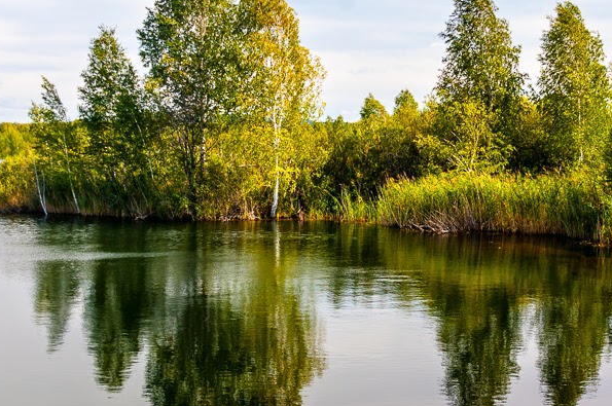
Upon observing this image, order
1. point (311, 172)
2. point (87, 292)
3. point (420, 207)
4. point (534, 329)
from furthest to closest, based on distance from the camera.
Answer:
point (311, 172) > point (420, 207) > point (87, 292) > point (534, 329)

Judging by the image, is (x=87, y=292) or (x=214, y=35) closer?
(x=87, y=292)

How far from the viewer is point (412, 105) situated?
45.1 metres

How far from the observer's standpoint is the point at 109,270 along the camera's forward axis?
20.6 m

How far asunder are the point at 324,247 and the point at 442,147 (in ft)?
30.7

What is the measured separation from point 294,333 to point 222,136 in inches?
864

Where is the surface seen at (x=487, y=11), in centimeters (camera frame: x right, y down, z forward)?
(827, -875, 3363)

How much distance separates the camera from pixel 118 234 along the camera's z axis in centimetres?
2945

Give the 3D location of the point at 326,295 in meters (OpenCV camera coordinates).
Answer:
(0.47, 2.08, 16.69)

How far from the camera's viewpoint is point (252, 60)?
108 ft

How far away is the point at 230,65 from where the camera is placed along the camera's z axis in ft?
108

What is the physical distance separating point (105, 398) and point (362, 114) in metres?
37.3

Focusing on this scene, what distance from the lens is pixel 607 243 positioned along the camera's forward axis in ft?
78.3

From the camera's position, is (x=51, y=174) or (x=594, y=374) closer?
(x=594, y=374)

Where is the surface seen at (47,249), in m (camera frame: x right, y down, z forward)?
(-8.49, 1.53, 25.12)

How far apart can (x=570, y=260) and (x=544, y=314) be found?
285 inches

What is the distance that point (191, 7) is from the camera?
33470 millimetres

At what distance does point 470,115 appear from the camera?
3170cm

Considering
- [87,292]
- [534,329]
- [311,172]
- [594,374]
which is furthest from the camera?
[311,172]

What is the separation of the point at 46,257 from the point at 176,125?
12.6m

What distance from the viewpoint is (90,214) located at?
1505 inches

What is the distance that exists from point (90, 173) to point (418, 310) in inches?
1035

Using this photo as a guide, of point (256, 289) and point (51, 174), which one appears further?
point (51, 174)
